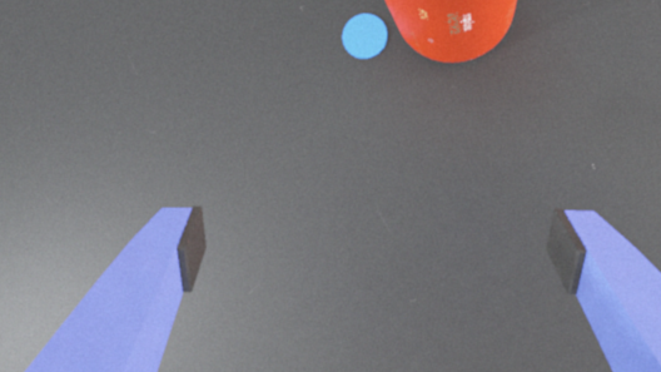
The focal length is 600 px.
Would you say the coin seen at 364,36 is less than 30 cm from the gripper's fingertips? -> Yep
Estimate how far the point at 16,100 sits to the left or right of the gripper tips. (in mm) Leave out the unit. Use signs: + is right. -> -183
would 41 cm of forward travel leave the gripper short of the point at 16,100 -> Nope
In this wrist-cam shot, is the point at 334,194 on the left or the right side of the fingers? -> left
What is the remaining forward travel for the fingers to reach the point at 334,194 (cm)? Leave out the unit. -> 10.7
